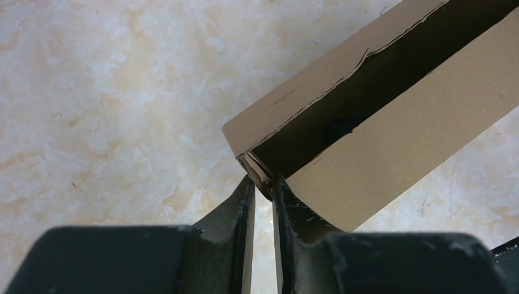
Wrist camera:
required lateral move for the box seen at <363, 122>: Right.
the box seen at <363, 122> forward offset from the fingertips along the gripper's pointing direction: 0.043 metres.
